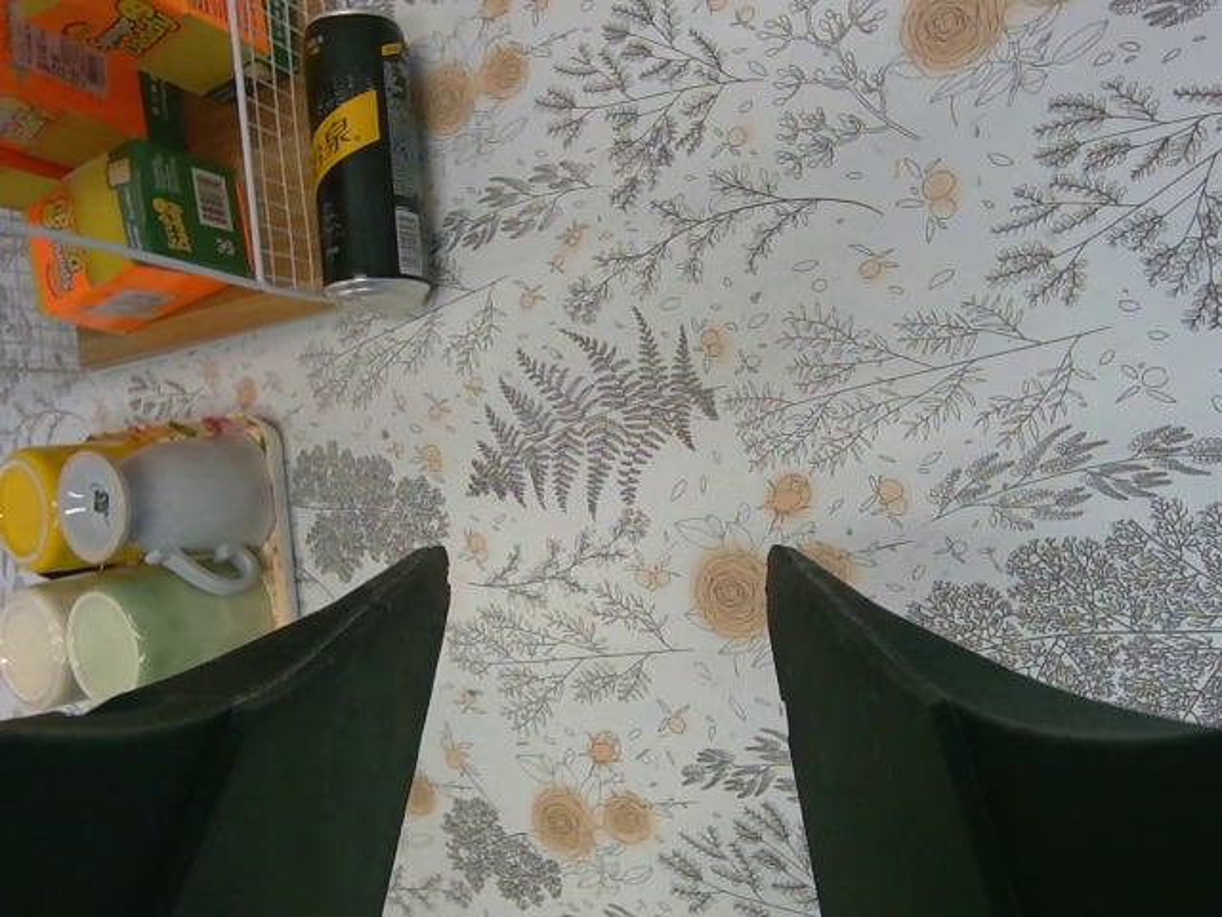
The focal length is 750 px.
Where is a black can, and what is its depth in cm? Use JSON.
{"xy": [363, 153], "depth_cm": 38.5}
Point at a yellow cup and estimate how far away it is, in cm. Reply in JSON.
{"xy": [41, 507], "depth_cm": 47.1}
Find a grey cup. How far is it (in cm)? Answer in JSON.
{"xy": [191, 501], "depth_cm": 45.3}
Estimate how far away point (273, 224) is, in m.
0.462
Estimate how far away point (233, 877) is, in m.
0.069
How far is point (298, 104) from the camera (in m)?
0.453
